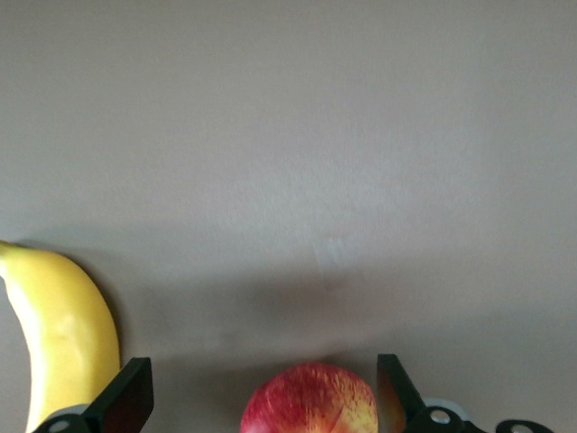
Estimate the distance between the camera and the spot at (316,45). (Unit: inches) Just the number. 9
What is the depth value of the spot at (570,338) in inches? Just the number. 8
Now determine: the apple at (313,414) or the banana at (66,334), which is farther from the camera? banana
What is the distance between the camera and the spot at (453,81) in inches? Just the number. 9
